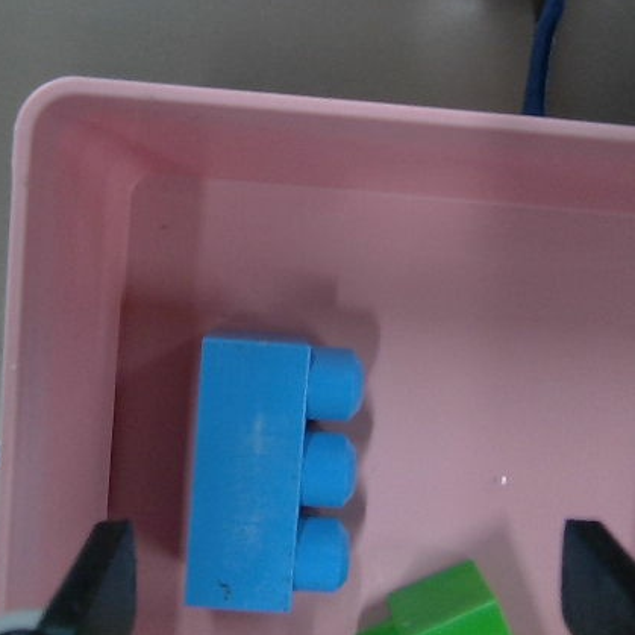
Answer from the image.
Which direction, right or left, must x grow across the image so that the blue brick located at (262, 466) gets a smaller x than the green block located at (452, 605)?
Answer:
Right
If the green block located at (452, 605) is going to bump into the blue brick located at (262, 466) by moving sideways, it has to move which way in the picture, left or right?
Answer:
Left
